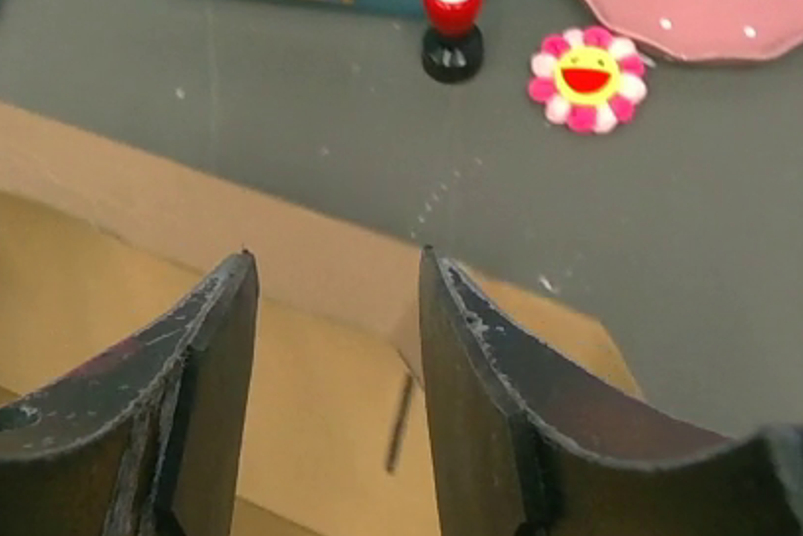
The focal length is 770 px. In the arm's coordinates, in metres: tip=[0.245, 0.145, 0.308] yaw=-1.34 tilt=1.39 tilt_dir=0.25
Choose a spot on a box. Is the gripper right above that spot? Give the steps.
Box: at (56, 235)
Spot straight below the gripper: (405, 454)
Gap right in the picture ≈ -0.162 m
Gap up in the picture ≈ 0.096 m
Picture right, in the arm's axes = (cos(yaw), sin(yaw)) = (cos(-1.34), sin(-1.34)) = (0.229, -0.973)
Picture up, in the arm's axes = (-sin(yaw), cos(yaw)) = (0.973, 0.229)
Move = gap right * picture right + gap up * picture up = -0.162 * (0.229, -0.973) + 0.096 * (0.973, 0.229) = (0.056, 0.180) m
Target = tip + move = (0.245, 0.145) + (0.056, 0.180) = (0.301, 0.325) m
Length of the move = sqrt(0.056^2 + 0.180^2) = 0.189 m
Lined up (within 0.02 m)? 0.189 >= 0.02, so no
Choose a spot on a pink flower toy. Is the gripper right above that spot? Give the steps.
Pink flower toy: at (589, 71)
Spot straight below the gripper: (405, 454)
Gap right in the picture ≈ 0.120 m
Gap up in the picture ≈ 0.229 m
Picture right, in the arm's axes = (cos(yaw), sin(yaw)) = (cos(-1.34), sin(-1.34)) = (0.229, -0.973)
Picture up, in the arm's axes = (-sin(yaw), cos(yaw)) = (0.973, 0.229)
Move = gap right * picture right + gap up * picture up = 0.120 * (0.229, -0.973) + 0.229 * (0.973, 0.229) = (0.250, -0.064) m
Target = tip + move = (0.245, 0.145) + (0.250, -0.064) = (0.495, 0.081) m
Length of the move = sqrt(0.250^2 + (-0.064)^2) = 0.258 m
Lined up (within 0.02 m)? 0.258 >= 0.02, so no
